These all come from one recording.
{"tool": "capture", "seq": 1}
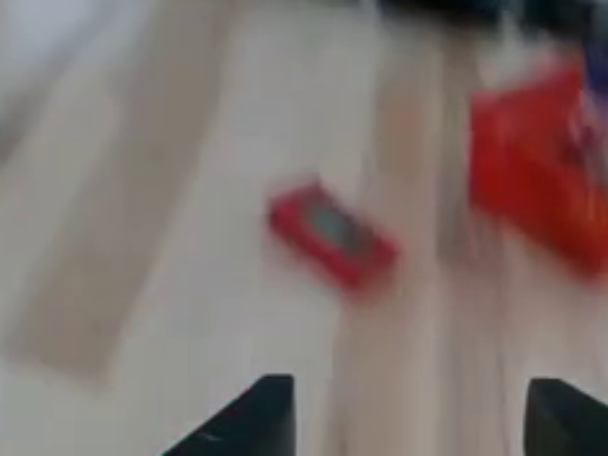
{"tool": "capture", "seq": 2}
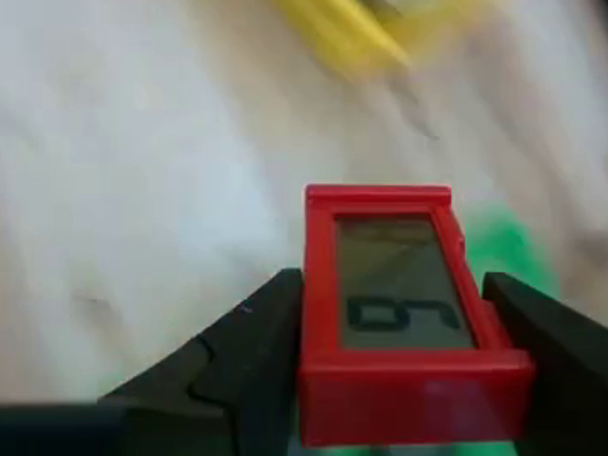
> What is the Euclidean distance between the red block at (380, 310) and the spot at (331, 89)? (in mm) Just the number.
172
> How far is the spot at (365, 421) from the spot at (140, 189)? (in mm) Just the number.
160
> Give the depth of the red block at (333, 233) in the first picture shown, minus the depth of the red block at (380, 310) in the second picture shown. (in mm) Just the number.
311
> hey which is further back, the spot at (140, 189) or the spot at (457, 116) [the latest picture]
spot at (457, 116)
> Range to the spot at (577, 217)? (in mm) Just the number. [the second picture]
270
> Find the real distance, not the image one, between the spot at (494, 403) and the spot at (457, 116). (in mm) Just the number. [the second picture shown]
203
